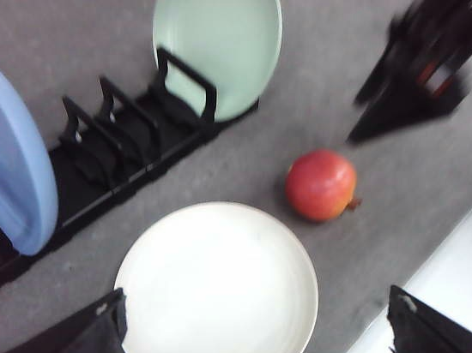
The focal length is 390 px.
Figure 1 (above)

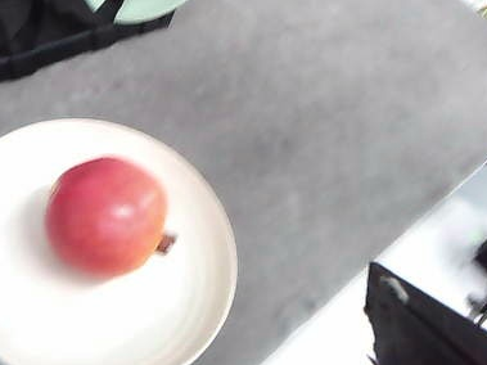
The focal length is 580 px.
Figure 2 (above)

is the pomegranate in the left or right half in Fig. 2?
left
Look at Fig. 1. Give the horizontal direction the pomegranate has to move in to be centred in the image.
left
